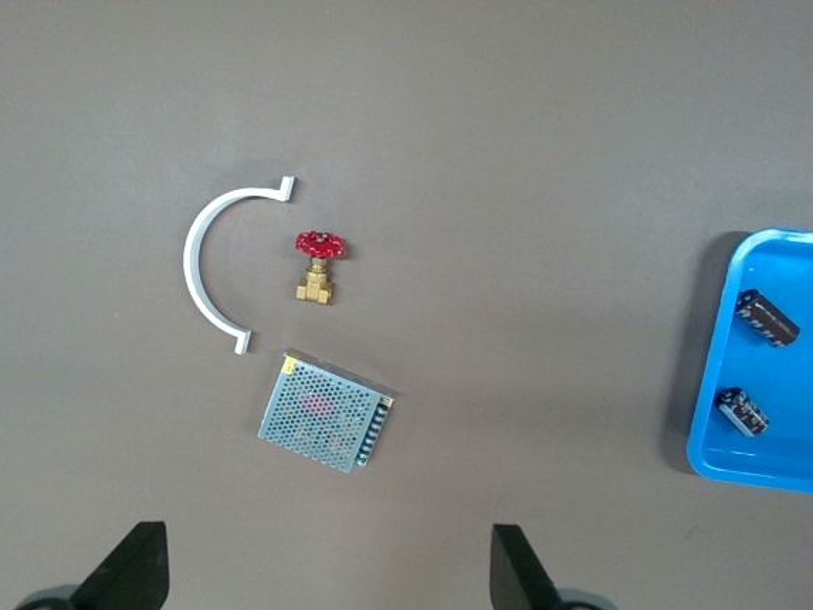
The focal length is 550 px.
Is 34 in more than the distance from the fingertips to the red-handled brass valve? True or false?
true
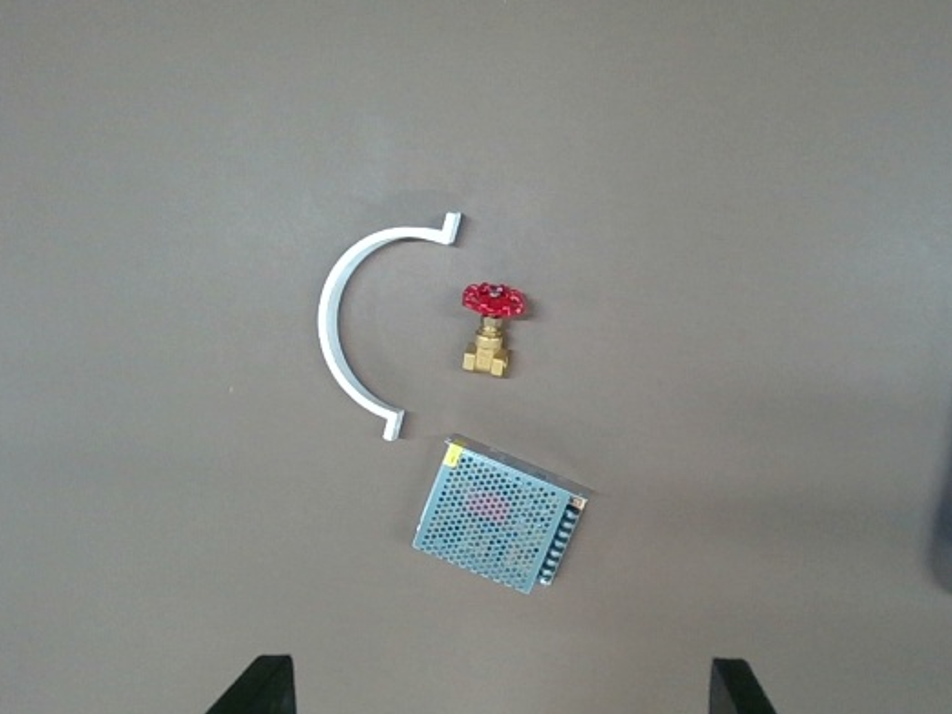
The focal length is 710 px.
Is 10 in more than the distance from the fingertips to the red-handled brass valve? True or false?
false
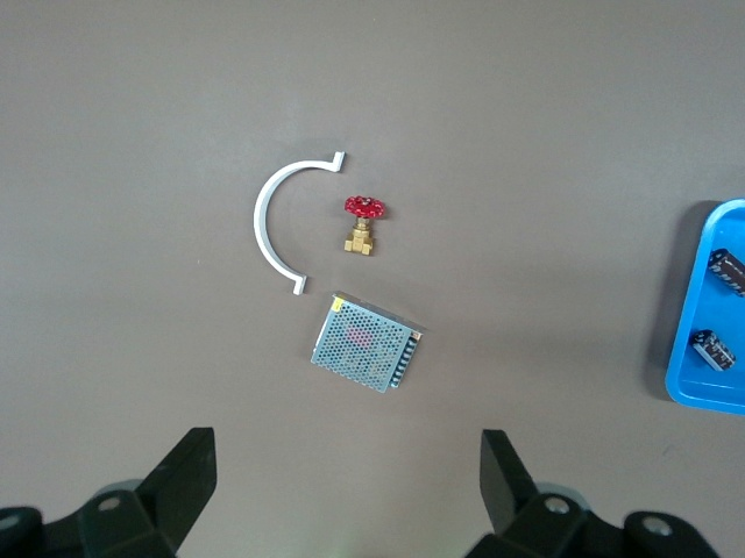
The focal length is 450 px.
Is 10 in more than the distance from the fingertips to the red-handled brass valve? True or false?
false
